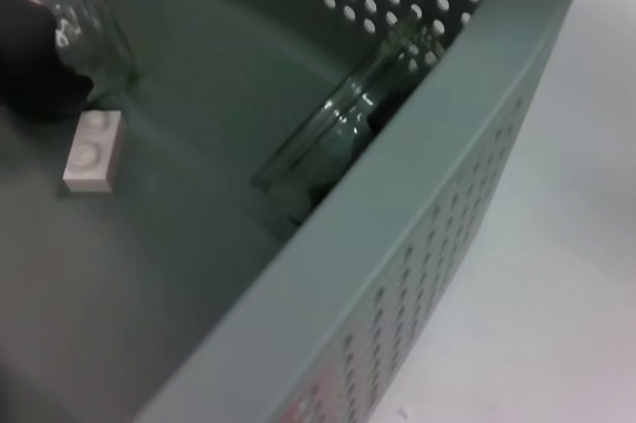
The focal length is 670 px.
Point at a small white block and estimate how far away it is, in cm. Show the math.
Pixel: (93, 162)
Edge pixels: (85, 192), (103, 112)
Size in the image = sqrt((103 - 85)^2 + (192 - 112)^2) = 82 px
Actual size ≈ 3.3 cm
Depth = focal length * actual size / size in the image = 670 * 3.3 / 82 = 27.0 cm
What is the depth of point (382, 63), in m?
0.20
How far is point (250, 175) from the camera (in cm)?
25.9
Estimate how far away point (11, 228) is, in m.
0.25
